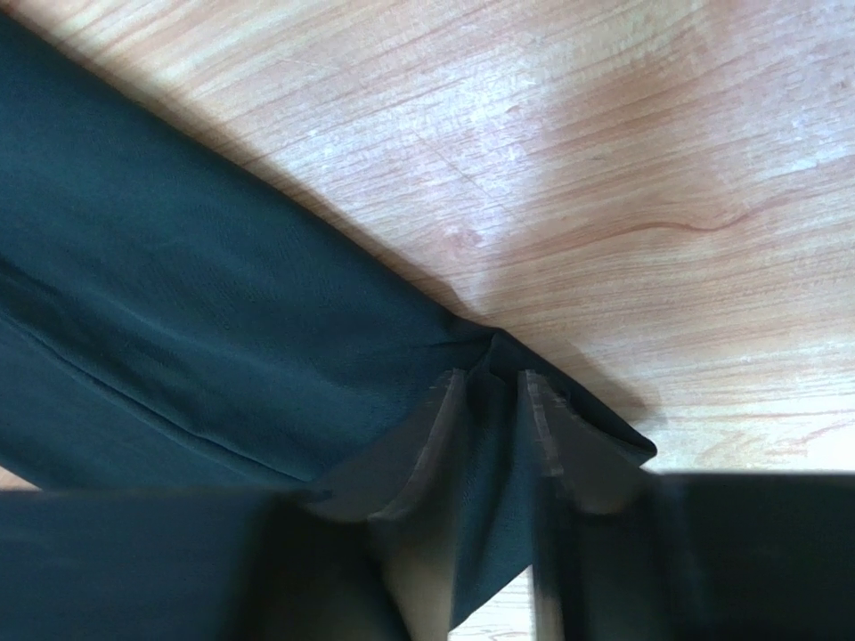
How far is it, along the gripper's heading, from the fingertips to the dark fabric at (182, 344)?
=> Still 3.1 cm.
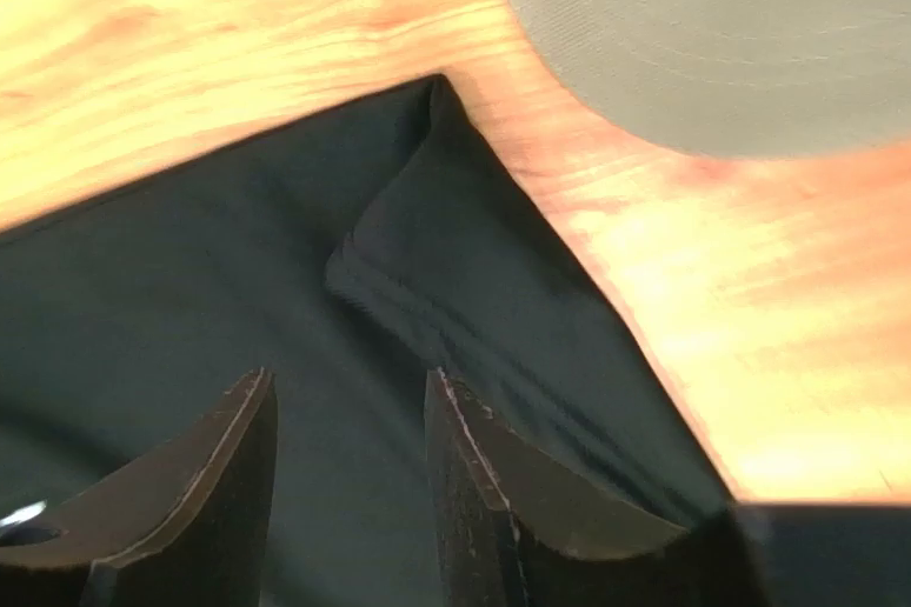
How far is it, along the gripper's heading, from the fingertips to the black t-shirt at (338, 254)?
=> Still 7.4 cm.
